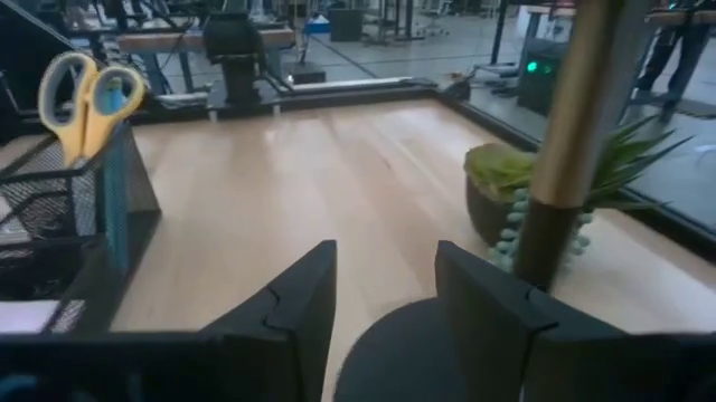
Operator: i need the depth for the brass post near (571, 145)
I need it in mm. Number only.
Robot: 98
Operator: What's the range from the camera to the yellow-handled scissors near (85, 91)? I need it in mm. Number only.
Robot: 300
Operator: In this picture, how far from the camera is the spot at pixel (680, 216)? I need it in mm. Number only.
Robot: 334
Operator: Depth estimate for the spot at pixel (590, 259), please. I need it in mm. Number only.
Robot: 320
Operator: Which is the closer of the two, the spot at pixel (366, 97) or the spot at pixel (646, 228)?
Robot: spot at pixel (646, 228)
Operator: Is it the case that the spot at pixel (191, 223) lies farther from the camera than the spot at pixel (678, 116)? (yes/no)
Robot: no
Operator: Distance, the spot at pixel (694, 35) to the yellow-handled scissors near (85, 91)? I need it in mm. Number only.
Robot: 3976
Operator: camera to the spot at pixel (694, 35) distance pls
I need it in mm. Number only.
Robot: 2815
